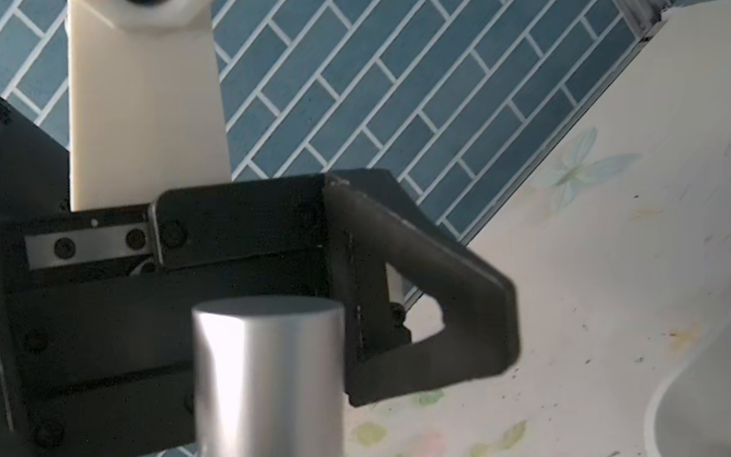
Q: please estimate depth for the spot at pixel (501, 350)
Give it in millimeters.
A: 121 millimeters
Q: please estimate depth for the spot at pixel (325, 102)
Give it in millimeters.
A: 667 millimeters
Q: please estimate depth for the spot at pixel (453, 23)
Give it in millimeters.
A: 707 millimeters
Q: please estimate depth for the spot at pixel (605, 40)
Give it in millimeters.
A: 786 millimeters
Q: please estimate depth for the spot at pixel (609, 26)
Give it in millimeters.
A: 783 millimeters
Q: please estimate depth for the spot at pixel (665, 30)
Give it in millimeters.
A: 709 millimeters
